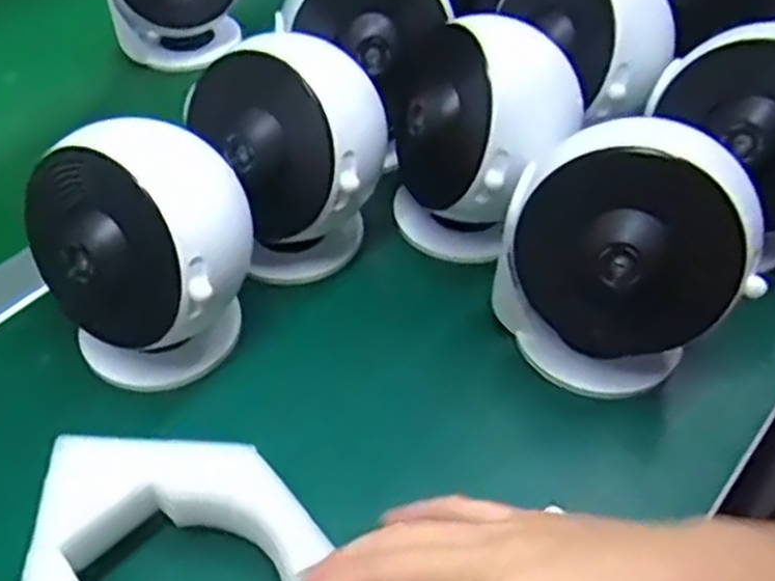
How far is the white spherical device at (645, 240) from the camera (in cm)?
38.1
